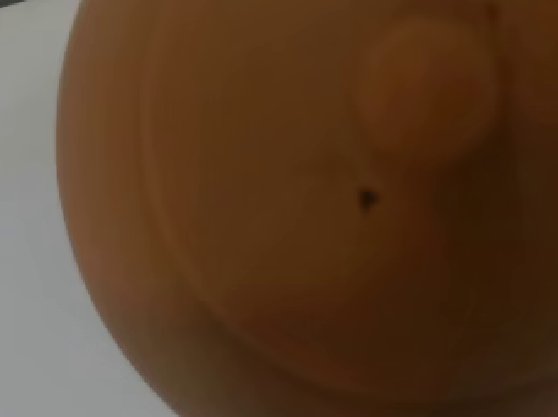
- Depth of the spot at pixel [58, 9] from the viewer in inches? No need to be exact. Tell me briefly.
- Its depth is about 12in.
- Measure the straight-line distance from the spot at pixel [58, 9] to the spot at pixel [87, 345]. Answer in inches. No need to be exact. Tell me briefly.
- That's roughly 4in.
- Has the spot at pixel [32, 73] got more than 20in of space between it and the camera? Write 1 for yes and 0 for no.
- 0
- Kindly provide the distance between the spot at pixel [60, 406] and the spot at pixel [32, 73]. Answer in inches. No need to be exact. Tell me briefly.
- Estimated: 4in.
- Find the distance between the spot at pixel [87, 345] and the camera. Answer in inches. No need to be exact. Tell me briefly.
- 12in.
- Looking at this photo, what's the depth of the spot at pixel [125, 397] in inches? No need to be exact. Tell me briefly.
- 12in or so.
